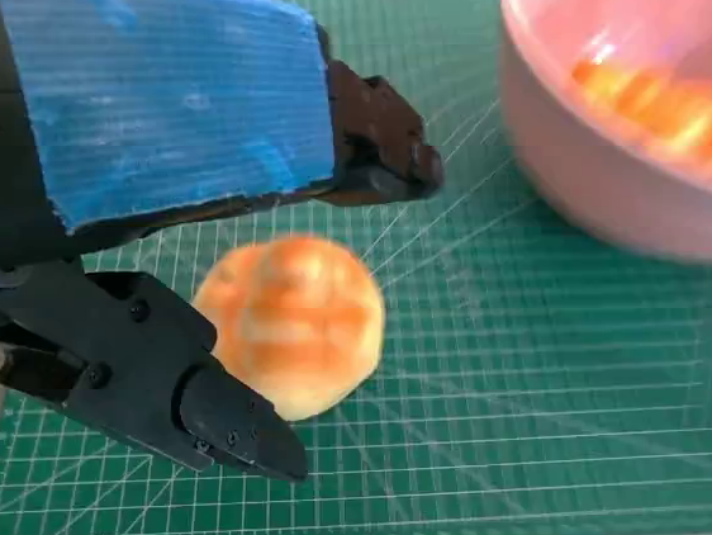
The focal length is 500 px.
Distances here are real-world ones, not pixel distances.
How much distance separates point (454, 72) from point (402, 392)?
8.14 inches

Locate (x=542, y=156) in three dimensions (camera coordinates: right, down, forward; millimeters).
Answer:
(77, -46, 208)

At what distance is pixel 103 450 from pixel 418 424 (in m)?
0.130

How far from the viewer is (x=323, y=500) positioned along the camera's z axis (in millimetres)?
193

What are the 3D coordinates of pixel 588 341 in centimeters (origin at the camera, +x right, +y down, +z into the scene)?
(10.6, 3.4, 23.0)

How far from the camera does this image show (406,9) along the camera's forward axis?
1.129ft

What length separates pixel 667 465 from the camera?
20.5cm

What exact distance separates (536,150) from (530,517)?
147 millimetres

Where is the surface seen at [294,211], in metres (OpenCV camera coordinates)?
(-0.032, -0.029, 0.259)

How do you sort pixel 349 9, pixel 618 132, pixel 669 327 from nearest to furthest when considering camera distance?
pixel 618 132 → pixel 669 327 → pixel 349 9

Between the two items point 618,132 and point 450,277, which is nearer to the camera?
point 618,132

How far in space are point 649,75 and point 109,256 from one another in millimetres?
275

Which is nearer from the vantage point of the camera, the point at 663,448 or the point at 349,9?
the point at 663,448

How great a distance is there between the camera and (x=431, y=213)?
0.262 metres

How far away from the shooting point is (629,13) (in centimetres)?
27.8

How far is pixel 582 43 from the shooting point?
0.278 m

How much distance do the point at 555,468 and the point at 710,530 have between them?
0.059m

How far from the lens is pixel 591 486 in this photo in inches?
7.88

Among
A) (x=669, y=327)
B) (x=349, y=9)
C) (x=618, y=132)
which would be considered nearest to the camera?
(x=618, y=132)

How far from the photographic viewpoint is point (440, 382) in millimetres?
218

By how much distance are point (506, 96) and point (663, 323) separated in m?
0.129

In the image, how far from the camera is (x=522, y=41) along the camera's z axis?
0.611ft

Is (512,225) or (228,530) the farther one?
(512,225)
